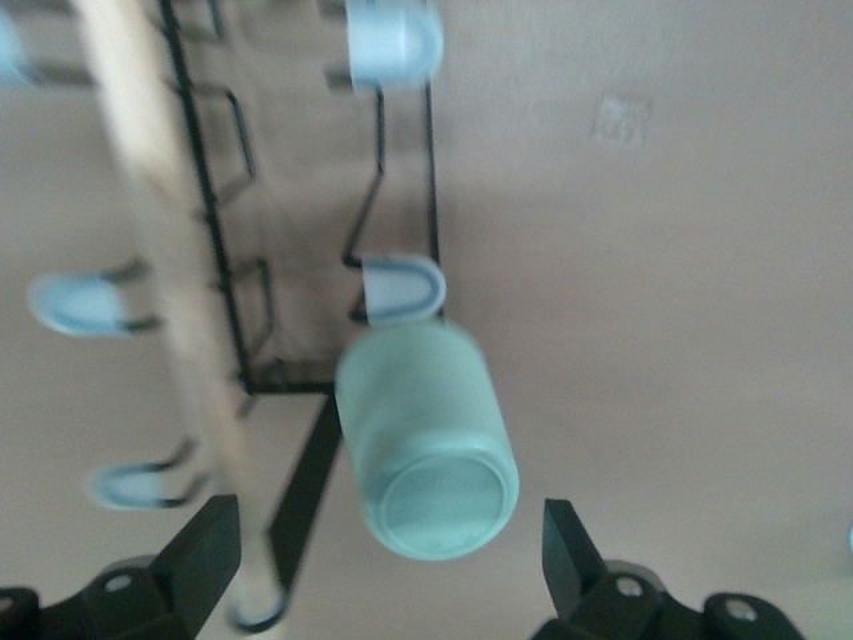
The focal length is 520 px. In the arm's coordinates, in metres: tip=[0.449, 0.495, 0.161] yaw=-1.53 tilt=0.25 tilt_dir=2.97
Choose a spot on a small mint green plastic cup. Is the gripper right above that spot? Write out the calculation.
Small mint green plastic cup: pixel (421, 423)
Spot straight below the gripper: (400, 477)
Gap right in the image ≈ 0.007 m
Gap up in the image ≈ 0.016 m
Image right, in the arm's axes = (cos(yaw), sin(yaw)) = (cos(-1.53), sin(-1.53)) = (0.041, -0.999)
Image up, in the arm's axes = (-sin(yaw), cos(yaw)) = (0.999, 0.041)
Move = gap right × image right + gap up × image up = 0.007 × (0.041, -0.999) + 0.016 × (0.999, 0.041) = (0.016, -0.006) m
Goal = tip + move = (0.449, 0.495) + (0.016, -0.006) = (0.465, 0.489) m
Distance to move = √(0.016² + (-0.006)²) = 0.017 m
Lined up (within 0.02 m)? 0.017 < 0.02, so yes
